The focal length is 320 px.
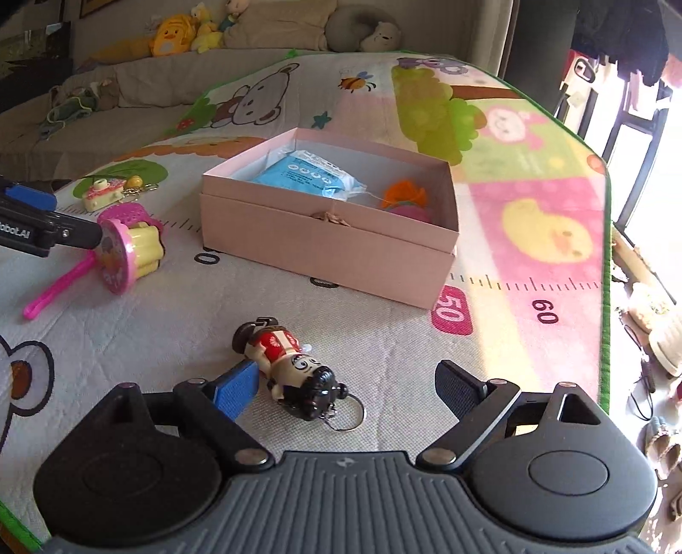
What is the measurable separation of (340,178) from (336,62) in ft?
1.733

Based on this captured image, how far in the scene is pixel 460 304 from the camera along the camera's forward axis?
0.250 metres

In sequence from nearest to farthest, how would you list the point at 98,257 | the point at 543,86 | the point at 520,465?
the point at 520,465 < the point at 98,257 < the point at 543,86

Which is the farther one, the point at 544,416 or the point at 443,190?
the point at 443,190

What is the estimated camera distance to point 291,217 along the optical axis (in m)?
0.217

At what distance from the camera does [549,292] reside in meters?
0.267

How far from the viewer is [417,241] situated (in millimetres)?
207

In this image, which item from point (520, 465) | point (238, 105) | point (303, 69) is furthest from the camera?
point (238, 105)

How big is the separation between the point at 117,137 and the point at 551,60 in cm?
151.6

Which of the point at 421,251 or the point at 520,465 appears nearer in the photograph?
the point at 520,465

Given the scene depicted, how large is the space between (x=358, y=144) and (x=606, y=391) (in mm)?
363

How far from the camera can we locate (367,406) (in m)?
0.170

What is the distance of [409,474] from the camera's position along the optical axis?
0.051 meters

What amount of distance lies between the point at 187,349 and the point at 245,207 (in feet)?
0.358

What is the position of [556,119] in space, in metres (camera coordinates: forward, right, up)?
(0.409, 0.371, 0.297)

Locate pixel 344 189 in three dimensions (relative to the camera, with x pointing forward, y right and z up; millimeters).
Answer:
(281, -1, 90)

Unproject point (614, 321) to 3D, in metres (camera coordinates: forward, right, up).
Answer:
(0.220, 0.255, -0.031)

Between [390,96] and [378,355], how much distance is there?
0.502 m

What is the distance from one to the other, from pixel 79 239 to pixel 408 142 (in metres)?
0.478

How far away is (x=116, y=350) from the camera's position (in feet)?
0.536

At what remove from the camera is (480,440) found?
0.061 m

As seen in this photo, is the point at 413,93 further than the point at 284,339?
Yes

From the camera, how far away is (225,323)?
19.9 cm
